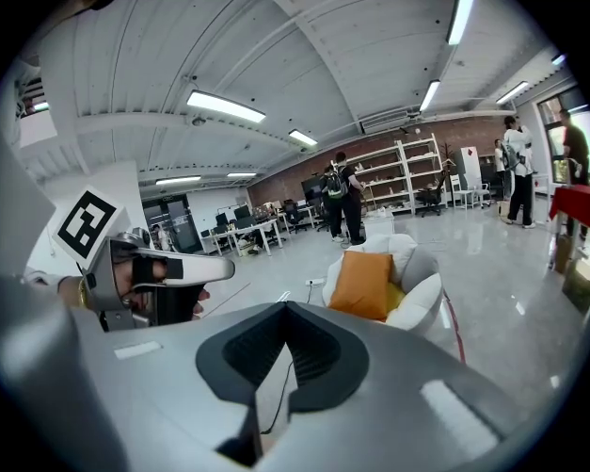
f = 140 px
Prompt: In terms of distance from the camera, does the spot at pixel (264, 163) exceed the pillow at (361, 284)? Write 1 for yes and 0 for no.
Response: 1

Prompt: In terms of distance from the camera, does the spot at pixel (243, 112) exceed the spot at pixel (377, 206)? Write 1 for yes and 0 for no.
Response: 0

Prompt: In terms of distance from the camera, does the spot at pixel (399, 144) exceed the spot at pixel (285, 114)? Write 1 for yes and 0 for no.
Response: 1

Prompt: how far away is the pillow at (361, 284) from the spot at pixel (377, 206)
Response: 399 cm

Prompt: How far away does the spot at pixel (296, 259) sit from the point where this was shot?
Response: 264 cm

Prompt: How far does the spot at pixel (249, 271) lie from the point of view of this shot?
Response: 262 cm

Prompt: What's the straight distance from the spot at pixel (249, 271) over to the spot at pixel (285, 114)?
Response: 331 cm

